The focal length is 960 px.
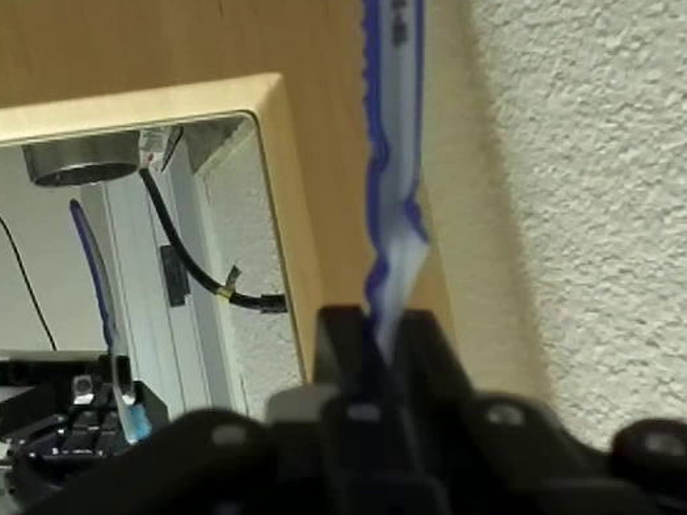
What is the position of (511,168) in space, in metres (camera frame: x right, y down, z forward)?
(0.072, -0.039, 0.434)

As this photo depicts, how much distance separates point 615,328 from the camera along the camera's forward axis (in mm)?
384

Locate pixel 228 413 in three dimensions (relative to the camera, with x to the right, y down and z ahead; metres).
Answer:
(-0.015, 0.020, 0.122)

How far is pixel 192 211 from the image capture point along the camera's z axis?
39.18 inches

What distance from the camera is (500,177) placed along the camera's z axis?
1.448ft

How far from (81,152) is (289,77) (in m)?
0.267

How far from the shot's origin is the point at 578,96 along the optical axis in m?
0.383

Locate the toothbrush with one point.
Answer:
(393,8)

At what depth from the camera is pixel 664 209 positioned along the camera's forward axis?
34.9 centimetres

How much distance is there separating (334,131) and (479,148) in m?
0.070

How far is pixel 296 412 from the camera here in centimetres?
13.6

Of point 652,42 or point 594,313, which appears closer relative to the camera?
point 652,42

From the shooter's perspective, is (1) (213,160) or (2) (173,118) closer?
(2) (173,118)

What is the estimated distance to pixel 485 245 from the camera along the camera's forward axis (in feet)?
1.448

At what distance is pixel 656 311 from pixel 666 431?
242 mm

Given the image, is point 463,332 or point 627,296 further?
point 463,332

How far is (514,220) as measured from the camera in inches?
17.22

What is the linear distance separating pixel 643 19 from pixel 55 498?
29.4 centimetres
